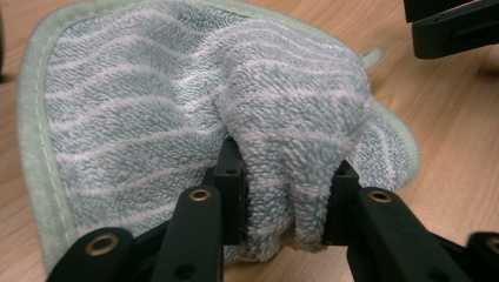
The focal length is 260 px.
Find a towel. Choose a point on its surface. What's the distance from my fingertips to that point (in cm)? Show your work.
Where the fingertips would meet: pixel (271, 158), depth ≈ 11.4 cm
Towel: pixel (177, 106), depth ≈ 12.1 cm
Ahead = object depth - fingertip depth = 12.1 - 11.4 = 0.7 cm
Right of the fingertips ≈ -4.4 cm
Down from the fingertips ≈ -2.4 cm
Straight-line distance = sqrt(ahead^2 + right^2 + down^2) = sqrt(0.7^2 + (-4.4)^2 + (-2.4)^2) = 5.1 cm
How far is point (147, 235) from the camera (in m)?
0.064
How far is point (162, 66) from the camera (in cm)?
13.3
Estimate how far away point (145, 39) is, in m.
0.130
